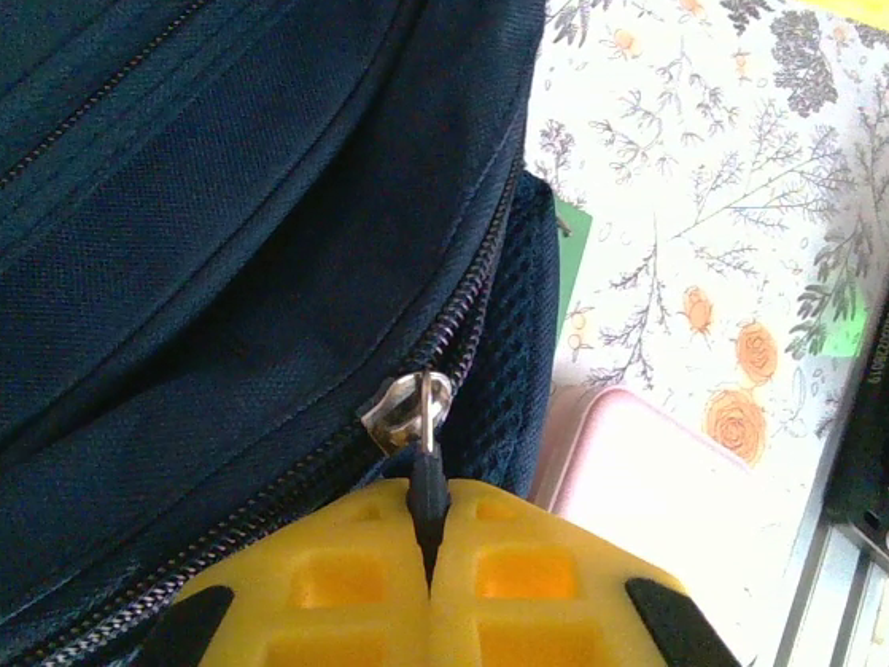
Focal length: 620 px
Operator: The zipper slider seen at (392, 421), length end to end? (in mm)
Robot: Somewhere around 13 mm.
